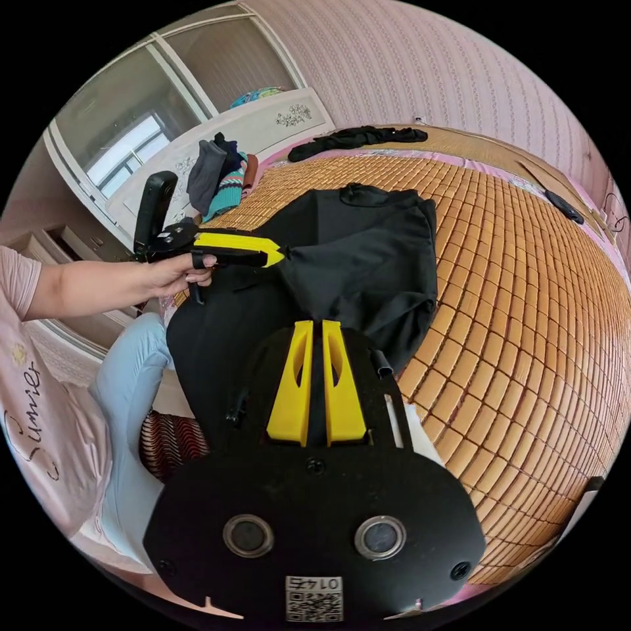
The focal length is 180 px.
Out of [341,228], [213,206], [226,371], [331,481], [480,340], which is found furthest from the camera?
[213,206]

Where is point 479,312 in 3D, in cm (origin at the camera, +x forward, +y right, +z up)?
(16.9, 19.7, 1.1)

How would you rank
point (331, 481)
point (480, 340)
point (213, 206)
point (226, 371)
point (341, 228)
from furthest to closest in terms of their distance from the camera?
point (213, 206)
point (341, 228)
point (226, 371)
point (480, 340)
point (331, 481)

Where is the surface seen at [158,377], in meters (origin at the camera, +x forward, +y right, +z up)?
(0.401, -0.454, -0.160)

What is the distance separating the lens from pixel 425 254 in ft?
0.713

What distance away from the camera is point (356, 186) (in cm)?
36.1

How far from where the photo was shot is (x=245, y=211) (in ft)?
1.822

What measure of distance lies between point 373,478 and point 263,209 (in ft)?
2.068

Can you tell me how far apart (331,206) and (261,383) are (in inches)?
16.79

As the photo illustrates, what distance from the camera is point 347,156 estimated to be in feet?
1.824

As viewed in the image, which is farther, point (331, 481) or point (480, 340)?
point (480, 340)

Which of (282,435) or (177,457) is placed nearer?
(282,435)

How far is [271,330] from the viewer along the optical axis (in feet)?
0.837

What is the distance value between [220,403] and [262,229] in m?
0.385

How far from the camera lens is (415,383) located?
0.164 metres

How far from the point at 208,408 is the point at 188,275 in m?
0.193

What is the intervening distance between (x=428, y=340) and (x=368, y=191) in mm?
337

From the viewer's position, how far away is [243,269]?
342 mm

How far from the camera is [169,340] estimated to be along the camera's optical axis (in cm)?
36.9

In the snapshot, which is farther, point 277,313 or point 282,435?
point 277,313

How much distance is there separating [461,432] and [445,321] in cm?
12.1

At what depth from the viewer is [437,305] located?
193mm

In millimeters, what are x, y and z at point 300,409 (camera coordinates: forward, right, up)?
(65, -6, -33)
